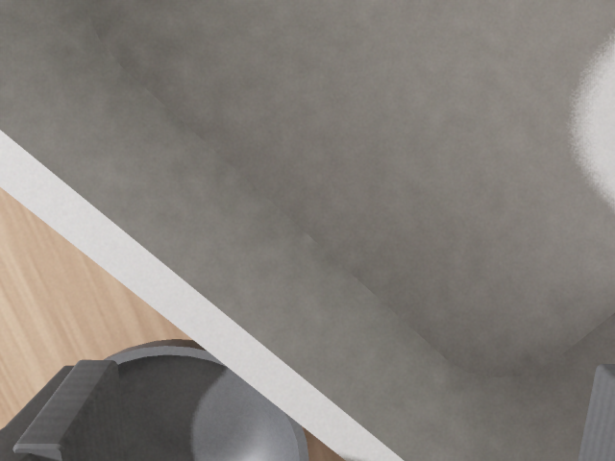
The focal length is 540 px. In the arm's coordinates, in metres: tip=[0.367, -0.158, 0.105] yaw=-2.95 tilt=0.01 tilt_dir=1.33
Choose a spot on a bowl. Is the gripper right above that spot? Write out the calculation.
Bowl: pixel (198, 409)
Where the gripper would land: (337, 271)
Gap right in the picture ≈ -0.048 m
Gap up in the picture ≈ -0.053 m
Picture right, in the arm's axes = (cos(yaw), sin(yaw)) = (cos(-2.95), sin(-2.95)) = (-0.982, -0.190)
Picture up, in the arm's axes = (-sin(yaw), cos(yaw)) = (0.190, -0.982)
Move = gap right × picture right + gap up × picture up = -0.048 × (-0.982, -0.190) + (-0.053) × (0.190, -0.982) = (0.037, 0.061) m
Goal = tip + move = (0.367, -0.158) + (0.037, 0.061) = (0.404, -0.097) m
Distance to move = √(0.037² + 0.061²) = 0.071 m
Lined up (within 0.02 m)? 0.071 ≥ 0.02, so no
